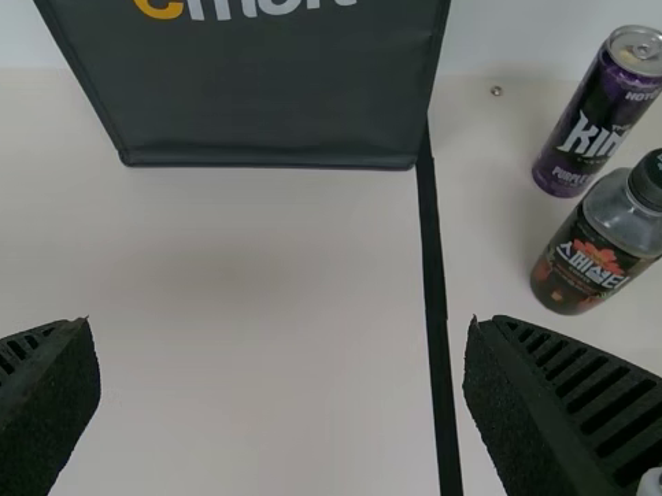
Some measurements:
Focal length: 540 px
Input: When the purple can at (635, 65) is dragged toward the photo's centre, which side of it trails, right or left?
Output: right
Input: If this photo were rotated a quarter turn clockwise, which part would the bottle at (631, 215) end up in, top or bottom?
Output: bottom
